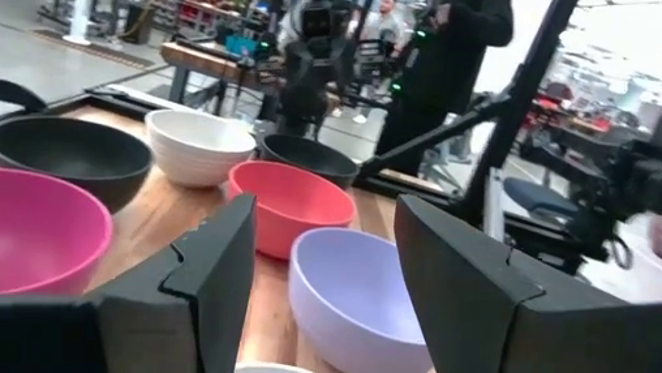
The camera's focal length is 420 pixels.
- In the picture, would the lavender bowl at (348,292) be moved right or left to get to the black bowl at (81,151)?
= left
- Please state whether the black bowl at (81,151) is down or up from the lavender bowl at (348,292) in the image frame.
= up
